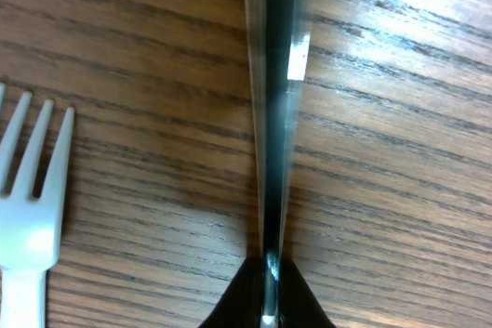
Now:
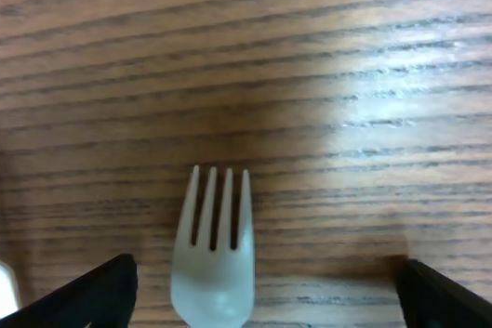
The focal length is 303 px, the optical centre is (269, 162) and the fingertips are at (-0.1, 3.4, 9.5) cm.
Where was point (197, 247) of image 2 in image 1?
out of view
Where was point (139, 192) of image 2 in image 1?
out of view
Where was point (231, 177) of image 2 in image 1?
[47, 112]
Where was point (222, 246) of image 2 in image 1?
[20, 192]
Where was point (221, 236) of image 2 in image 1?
[20, 181]
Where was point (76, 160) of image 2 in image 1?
out of view
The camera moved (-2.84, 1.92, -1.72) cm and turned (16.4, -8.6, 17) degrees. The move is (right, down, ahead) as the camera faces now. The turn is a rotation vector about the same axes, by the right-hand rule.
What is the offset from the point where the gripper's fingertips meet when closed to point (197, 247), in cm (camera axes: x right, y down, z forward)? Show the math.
In image 1: out of view, so can't triangulate
Depth by eye ≈ 9.3 cm
Right of the camera = (x - centre x) * depth / focal length = (197 - 269) * 9.3 / 303 = -2.2 cm
Down from the camera = (y - centre y) * depth / focal length = (247 - 162) * 9.3 / 303 = 2.6 cm
Offset = (right, down, depth) - fingertips = (-2.2, 2.6, 9.3) - (-0.1, 3.4, 9.5) = (-2.1, -0.8, -0.2) cm
Between the fingers? maybe
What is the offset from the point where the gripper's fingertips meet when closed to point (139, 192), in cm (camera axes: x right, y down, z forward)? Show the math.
In image 1: out of view, so can't triangulate
Depth by eye ≈ 10.0 cm
Right of the camera = (x - centre x) * depth / focal length = (139 - 269) * 10.0 / 303 = -4.3 cm
Down from the camera = (y - centre y) * depth / focal length = (192 - 162) * 10.0 / 303 = 1.0 cm
Offset = (right, down, depth) - fingertips = (-4.3, 1.0, 10.0) - (-0.1, 3.4, 9.5) = (-4.2, -2.4, 0.5) cm
Between the fingers? no
